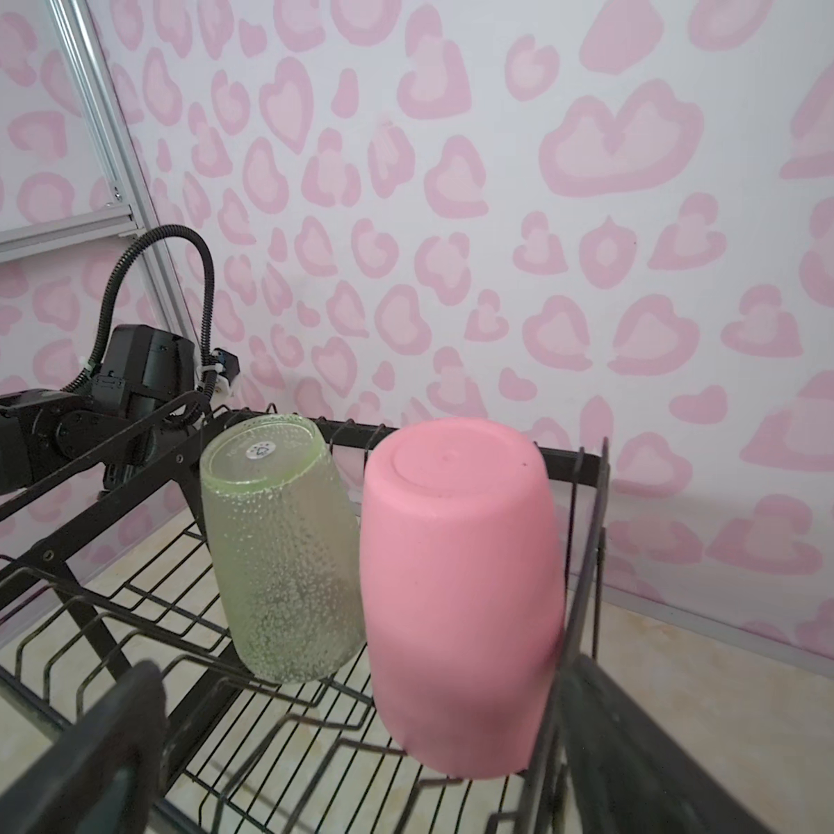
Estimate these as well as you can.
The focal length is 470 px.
- Which is the closer one to the gripper tips, the frosted cup at pixel (279, 513) or the smooth opaque pink cup at pixel (459, 543)?
- The smooth opaque pink cup
